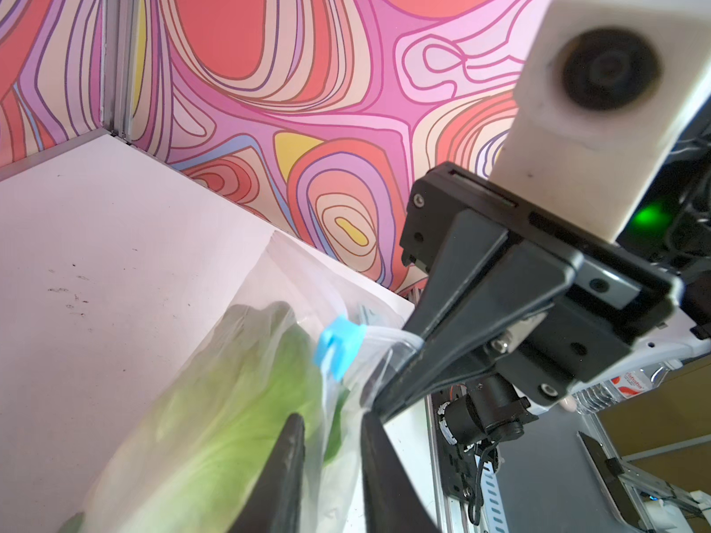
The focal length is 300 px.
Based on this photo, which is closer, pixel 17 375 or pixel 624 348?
pixel 624 348

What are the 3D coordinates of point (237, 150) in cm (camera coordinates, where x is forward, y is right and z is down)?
(58.7, -24.3, -22.2)

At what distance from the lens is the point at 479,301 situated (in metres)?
0.107

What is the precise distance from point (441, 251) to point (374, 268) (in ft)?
2.028

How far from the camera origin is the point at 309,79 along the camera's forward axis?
0.503 metres

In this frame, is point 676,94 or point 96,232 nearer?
point 676,94

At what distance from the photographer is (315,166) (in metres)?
0.593

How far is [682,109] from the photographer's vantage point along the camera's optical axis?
7.2cm

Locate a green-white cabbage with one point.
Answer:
(235, 416)

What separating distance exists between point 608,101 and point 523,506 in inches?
24.56

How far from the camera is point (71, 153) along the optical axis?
17.53 inches

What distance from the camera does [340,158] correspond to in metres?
0.580

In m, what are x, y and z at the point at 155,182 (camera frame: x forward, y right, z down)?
(0.507, -0.362, -0.142)

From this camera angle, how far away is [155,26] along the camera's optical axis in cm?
47.3

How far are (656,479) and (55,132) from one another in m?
1.379

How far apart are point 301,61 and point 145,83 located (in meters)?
0.308

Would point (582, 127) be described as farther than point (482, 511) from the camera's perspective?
No

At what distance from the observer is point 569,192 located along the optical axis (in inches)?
4.70
